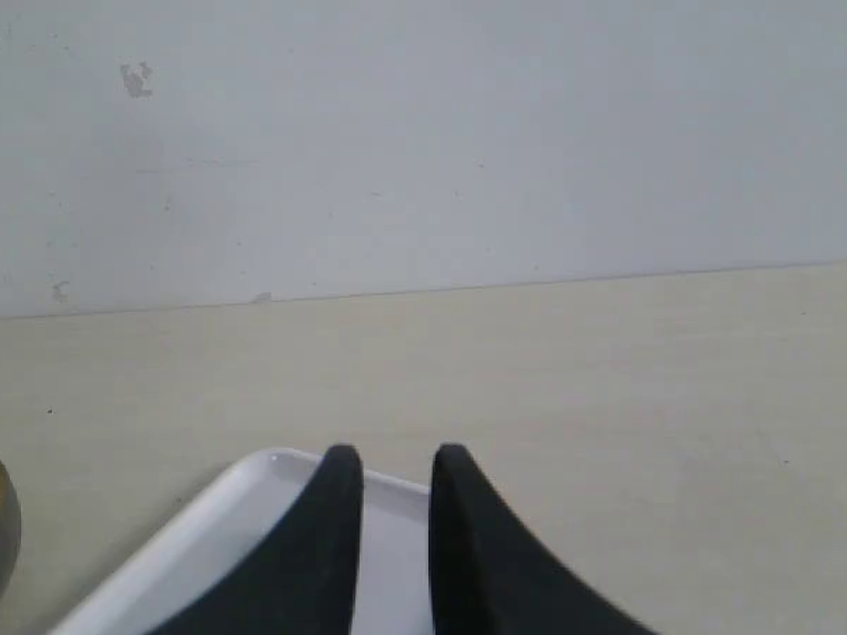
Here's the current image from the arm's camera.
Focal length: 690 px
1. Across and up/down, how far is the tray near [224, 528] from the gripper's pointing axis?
It's 4.3 in to the left and 8.2 in down in the gripper's frame.
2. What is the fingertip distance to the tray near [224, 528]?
Distance is 13.7 in.
